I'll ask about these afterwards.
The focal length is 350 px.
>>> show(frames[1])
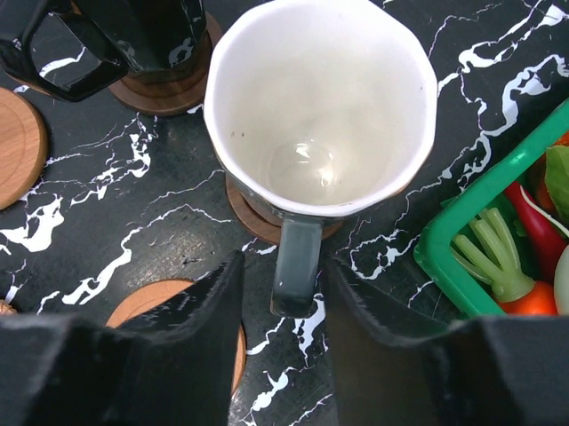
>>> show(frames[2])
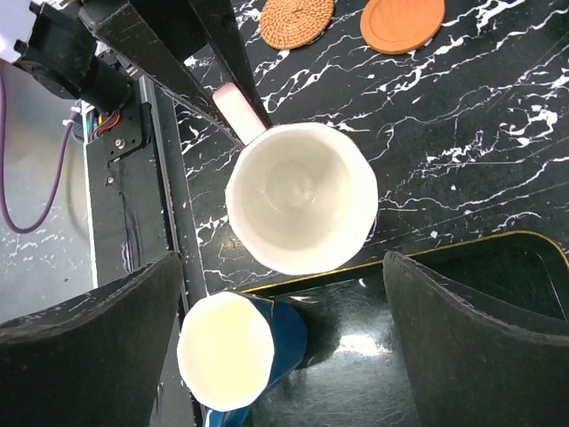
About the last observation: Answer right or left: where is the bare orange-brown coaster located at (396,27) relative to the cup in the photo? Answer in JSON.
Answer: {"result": "right"}
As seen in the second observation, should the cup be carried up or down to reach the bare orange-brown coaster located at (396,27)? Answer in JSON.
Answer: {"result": "up"}
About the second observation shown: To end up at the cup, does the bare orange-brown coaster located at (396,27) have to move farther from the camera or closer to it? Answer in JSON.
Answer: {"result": "closer"}
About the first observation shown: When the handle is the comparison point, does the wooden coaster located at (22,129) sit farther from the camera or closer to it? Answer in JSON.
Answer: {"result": "farther"}
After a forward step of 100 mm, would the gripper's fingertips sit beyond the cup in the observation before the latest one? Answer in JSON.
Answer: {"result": true}
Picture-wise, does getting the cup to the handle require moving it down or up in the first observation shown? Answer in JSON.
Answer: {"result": "down"}
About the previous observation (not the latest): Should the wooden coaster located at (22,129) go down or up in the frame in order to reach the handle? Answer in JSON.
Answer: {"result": "down"}
